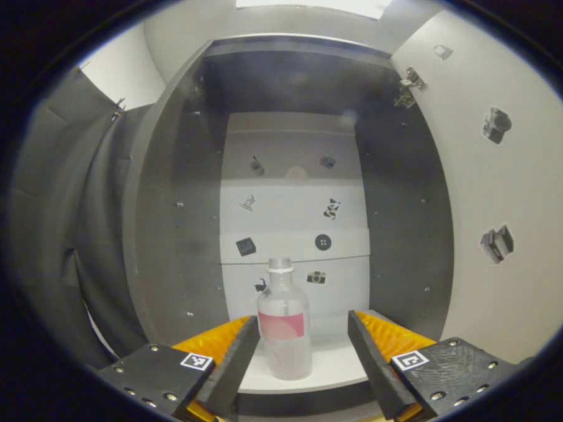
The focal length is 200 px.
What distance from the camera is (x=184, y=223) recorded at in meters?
0.26

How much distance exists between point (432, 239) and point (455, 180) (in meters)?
0.11

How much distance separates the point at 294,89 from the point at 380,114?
0.722ft

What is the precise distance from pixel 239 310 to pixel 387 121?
623 mm

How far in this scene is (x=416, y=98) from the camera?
0.23 meters

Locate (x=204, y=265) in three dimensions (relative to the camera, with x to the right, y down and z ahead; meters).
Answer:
(-0.144, 0.113, 0.335)

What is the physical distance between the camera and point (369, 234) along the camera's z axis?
478mm

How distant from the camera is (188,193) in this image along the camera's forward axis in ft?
0.92

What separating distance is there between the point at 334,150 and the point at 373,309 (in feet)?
1.69

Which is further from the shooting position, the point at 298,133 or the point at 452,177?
the point at 298,133

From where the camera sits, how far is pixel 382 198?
411mm

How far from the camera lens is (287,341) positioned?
18.7 centimetres

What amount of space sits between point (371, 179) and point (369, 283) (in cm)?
31.1

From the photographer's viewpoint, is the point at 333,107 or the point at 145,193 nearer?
the point at 145,193

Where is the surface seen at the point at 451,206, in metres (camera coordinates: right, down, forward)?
(0.229, -0.008, 0.197)

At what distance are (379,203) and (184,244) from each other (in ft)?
1.34

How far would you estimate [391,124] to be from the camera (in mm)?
335

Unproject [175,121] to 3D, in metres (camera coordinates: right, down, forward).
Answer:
(-0.141, -0.132, 0.209)

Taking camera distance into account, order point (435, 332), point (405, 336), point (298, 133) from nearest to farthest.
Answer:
point (405, 336) < point (435, 332) < point (298, 133)

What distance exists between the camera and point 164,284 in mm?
181

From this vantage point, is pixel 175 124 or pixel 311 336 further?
pixel 311 336

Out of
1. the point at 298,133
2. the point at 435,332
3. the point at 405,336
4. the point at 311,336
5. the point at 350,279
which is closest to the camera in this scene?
the point at 405,336

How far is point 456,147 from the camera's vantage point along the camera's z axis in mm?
172
